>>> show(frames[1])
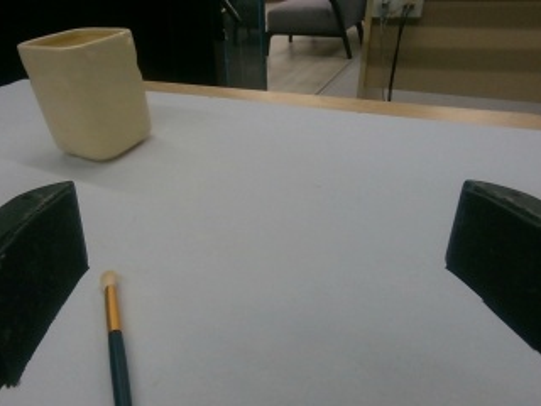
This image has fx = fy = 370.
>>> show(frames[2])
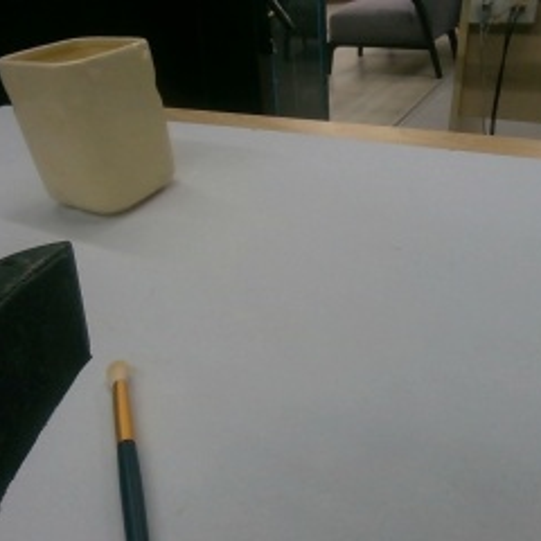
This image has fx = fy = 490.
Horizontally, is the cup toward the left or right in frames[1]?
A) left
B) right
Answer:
A)
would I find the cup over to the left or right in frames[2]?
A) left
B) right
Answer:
A)
